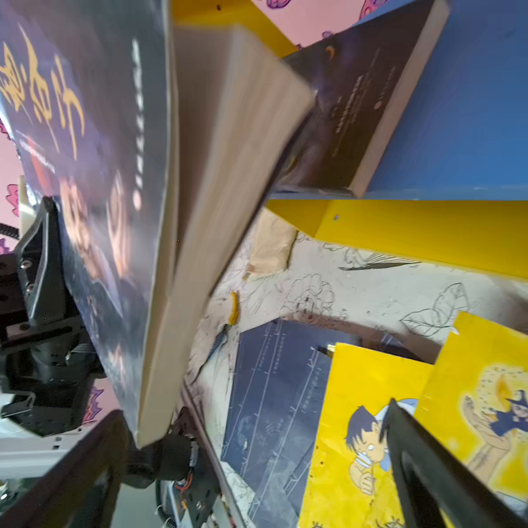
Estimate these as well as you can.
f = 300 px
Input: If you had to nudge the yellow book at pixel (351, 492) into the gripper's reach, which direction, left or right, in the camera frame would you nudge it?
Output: left
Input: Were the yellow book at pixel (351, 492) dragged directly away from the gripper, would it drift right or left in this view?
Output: right
